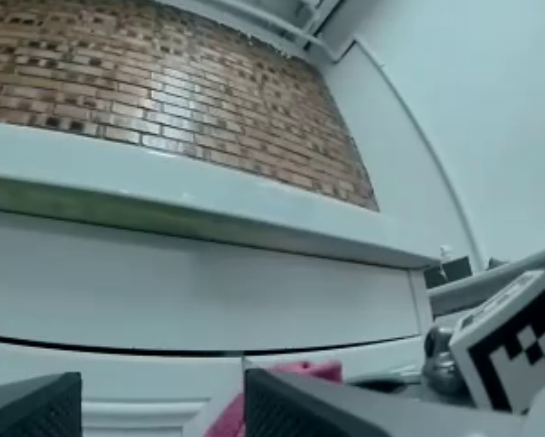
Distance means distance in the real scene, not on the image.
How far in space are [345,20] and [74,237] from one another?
2.283 meters

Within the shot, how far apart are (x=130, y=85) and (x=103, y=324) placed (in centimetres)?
102.3

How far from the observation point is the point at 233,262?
237 millimetres

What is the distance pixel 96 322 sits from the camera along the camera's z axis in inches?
5.76

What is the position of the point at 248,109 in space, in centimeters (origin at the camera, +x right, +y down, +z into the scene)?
(-8.9, -49.8, 123.2)

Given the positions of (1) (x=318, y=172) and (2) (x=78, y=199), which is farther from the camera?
(1) (x=318, y=172)

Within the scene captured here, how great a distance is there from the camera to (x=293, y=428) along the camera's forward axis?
0.070m

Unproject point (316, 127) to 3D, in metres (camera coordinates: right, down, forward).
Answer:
(0.252, -0.484, 1.522)

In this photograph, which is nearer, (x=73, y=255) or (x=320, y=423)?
(x=320, y=423)

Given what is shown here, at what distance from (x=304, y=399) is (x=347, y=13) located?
2350 millimetres

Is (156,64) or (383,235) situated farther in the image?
(156,64)

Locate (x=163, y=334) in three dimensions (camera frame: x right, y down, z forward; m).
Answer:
(-0.072, 0.084, 0.173)

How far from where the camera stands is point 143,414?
0.461 ft

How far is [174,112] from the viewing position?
3.120 feet

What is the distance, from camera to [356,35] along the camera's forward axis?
5.698 feet

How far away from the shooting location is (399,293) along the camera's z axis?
38.5 cm

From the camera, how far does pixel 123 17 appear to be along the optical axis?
1064 mm

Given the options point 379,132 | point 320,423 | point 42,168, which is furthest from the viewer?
point 379,132

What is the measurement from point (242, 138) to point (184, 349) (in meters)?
1.029

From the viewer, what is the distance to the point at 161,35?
1145mm

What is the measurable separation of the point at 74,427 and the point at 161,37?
59.79 inches

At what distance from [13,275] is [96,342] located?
75mm

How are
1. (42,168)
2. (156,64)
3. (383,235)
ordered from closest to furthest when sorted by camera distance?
(42,168) < (383,235) < (156,64)
